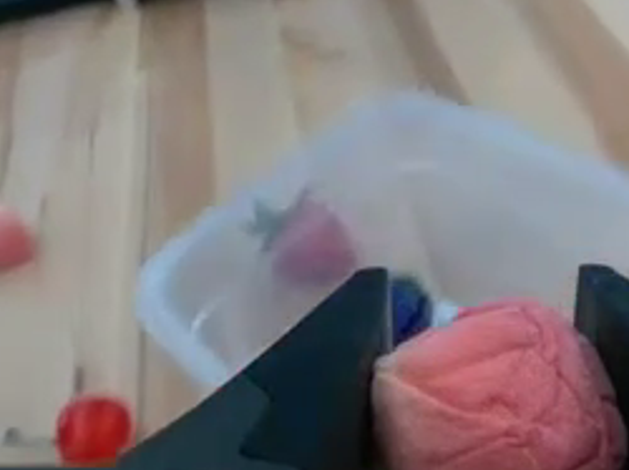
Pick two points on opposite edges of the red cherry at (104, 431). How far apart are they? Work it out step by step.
Physical span ~ 2.5 cm
Opposite edges: (56, 431), (132, 431)
Span in the image = 132 - 56 = 76 px
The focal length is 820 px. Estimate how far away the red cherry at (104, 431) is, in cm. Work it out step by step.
Distance from the camera = focal length * physical span / span in the image = 820 * 2.5 / 76 = 27.0 cm
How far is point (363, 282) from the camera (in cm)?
10.1
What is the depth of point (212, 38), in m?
0.503
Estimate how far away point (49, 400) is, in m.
0.312
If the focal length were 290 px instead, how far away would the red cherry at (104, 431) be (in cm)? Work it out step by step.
Distance from the camera = focal length * physical span / span in the image = 290 * 2.5 / 76 = 9.5 cm
